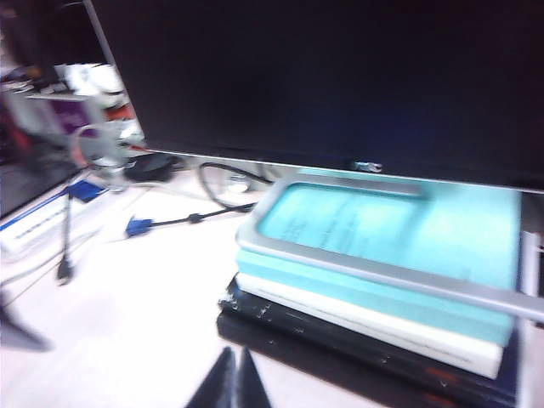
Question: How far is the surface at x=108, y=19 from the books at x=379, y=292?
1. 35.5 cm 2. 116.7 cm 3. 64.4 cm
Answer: 1

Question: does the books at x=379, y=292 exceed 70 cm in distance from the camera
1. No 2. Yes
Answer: 1

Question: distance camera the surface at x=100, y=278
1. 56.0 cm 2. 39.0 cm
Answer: 1

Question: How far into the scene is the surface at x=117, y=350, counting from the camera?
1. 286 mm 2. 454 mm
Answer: 2

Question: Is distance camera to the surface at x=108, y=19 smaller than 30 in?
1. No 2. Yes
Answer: 2

